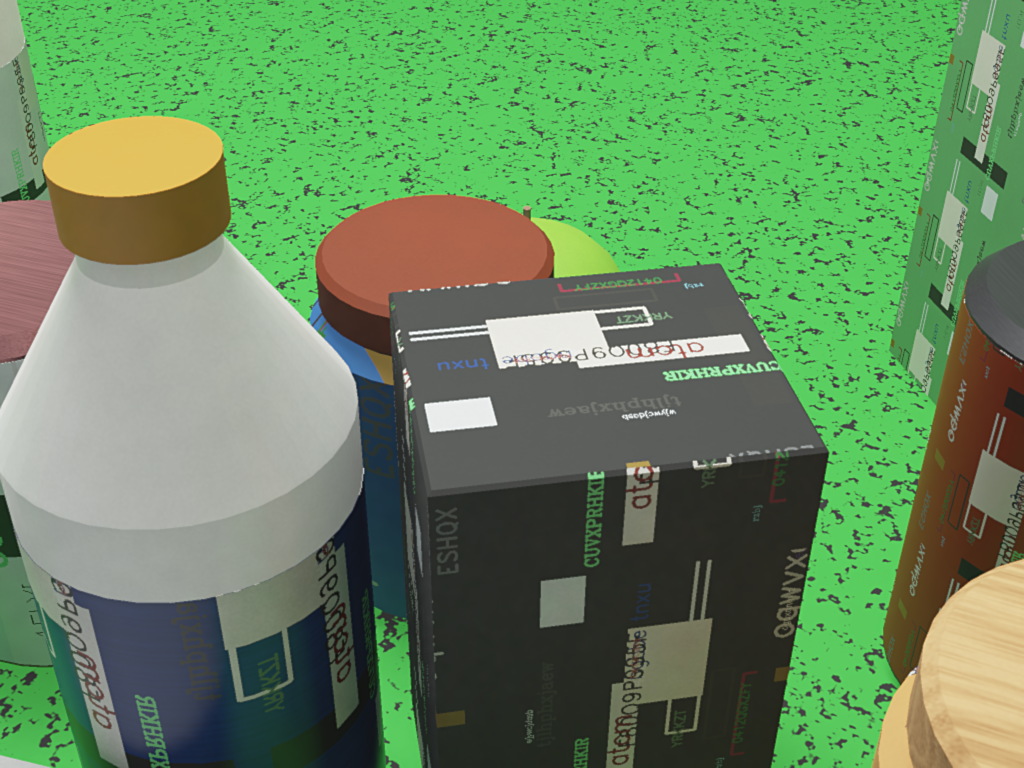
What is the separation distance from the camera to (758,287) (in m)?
0.54

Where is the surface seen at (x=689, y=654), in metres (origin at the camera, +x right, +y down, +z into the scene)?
(0.036, 0.054, 0.273)

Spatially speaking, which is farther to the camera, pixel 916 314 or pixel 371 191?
pixel 371 191

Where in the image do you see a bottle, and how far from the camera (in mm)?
(188, 480), 237 mm

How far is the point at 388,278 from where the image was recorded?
1.107ft

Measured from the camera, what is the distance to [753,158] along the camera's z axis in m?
0.63

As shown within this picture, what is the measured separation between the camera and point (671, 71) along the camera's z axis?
70.6cm

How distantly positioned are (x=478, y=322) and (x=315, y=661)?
7.6cm

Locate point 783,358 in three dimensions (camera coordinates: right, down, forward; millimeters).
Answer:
(100, -9, 498)

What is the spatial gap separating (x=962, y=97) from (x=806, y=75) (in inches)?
11.10

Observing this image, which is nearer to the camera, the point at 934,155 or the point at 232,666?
the point at 232,666

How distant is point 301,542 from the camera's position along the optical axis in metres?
0.25

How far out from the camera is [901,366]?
1.622ft

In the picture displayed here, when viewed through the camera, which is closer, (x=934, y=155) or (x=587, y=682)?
(x=587, y=682)

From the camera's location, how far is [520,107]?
2.198ft

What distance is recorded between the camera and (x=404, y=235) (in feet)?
1.16

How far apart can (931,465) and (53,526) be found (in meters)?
0.21

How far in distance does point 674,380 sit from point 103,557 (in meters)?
0.11
